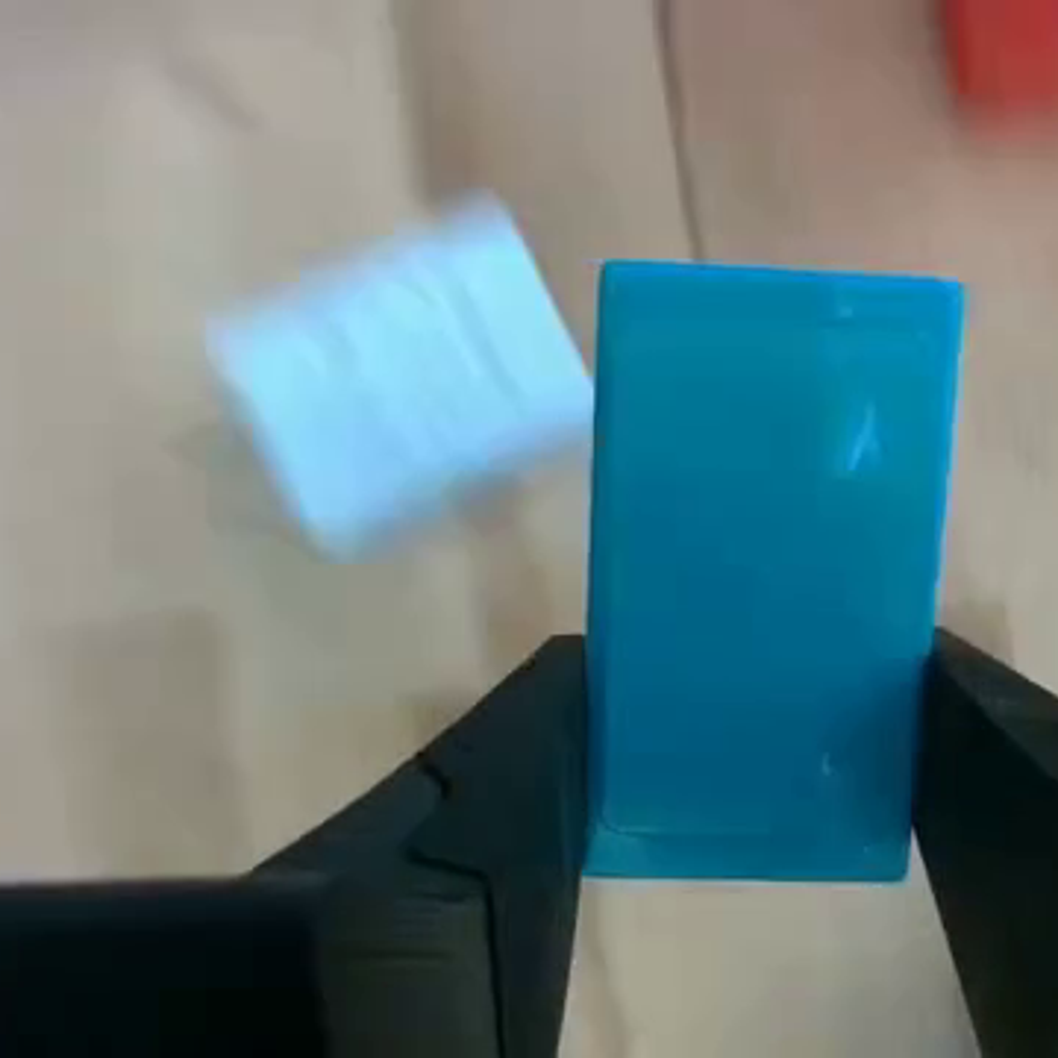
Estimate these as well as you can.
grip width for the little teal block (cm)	3.5
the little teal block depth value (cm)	9.3
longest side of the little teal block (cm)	6.2
